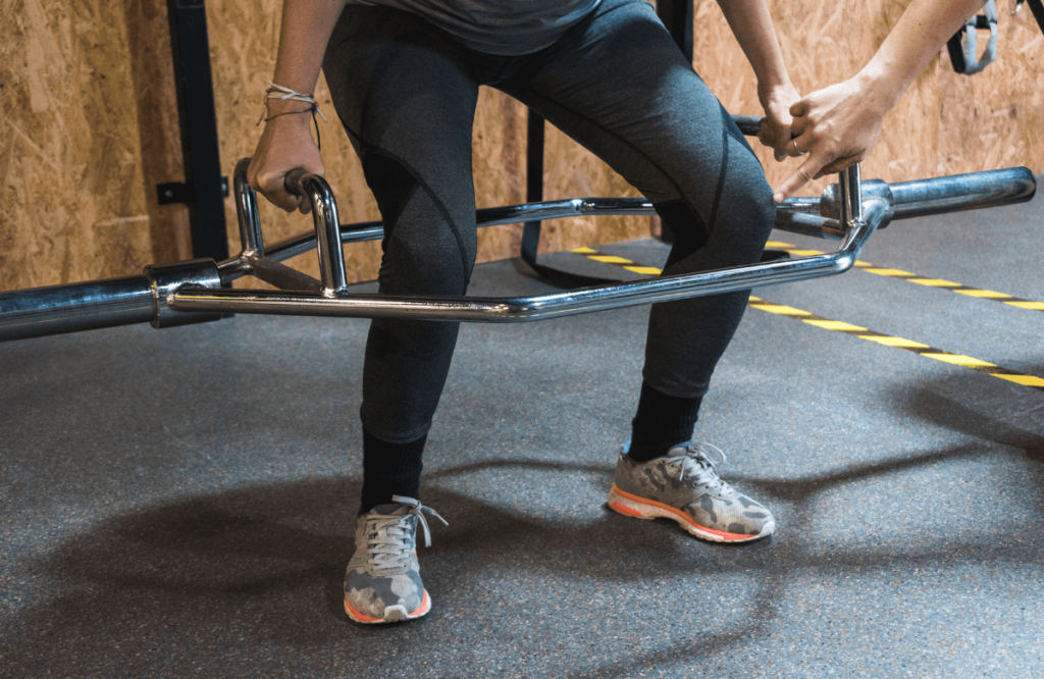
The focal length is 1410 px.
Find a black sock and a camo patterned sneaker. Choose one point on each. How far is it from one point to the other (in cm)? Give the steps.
Black sock: pixel (389, 470), depth ≈ 191.9 cm
Camo patterned sneaker: pixel (688, 495), depth ≈ 207.9 cm
Gap in the image plane ≈ 42.9 cm
Depth gap = 207.9 - 191.9 = 16.0 cm
Straight-line distance = √(gap in the image plane² + depth gap²) = √(42.9² + 16.0²) = 45.8 cm
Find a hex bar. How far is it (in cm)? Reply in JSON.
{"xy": [537, 303], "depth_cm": 159.3}
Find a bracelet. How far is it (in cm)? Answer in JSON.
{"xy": [294, 97], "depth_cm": 170.6}
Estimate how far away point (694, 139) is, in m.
1.868
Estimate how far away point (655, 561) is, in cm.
201.5
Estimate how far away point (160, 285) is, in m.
1.640
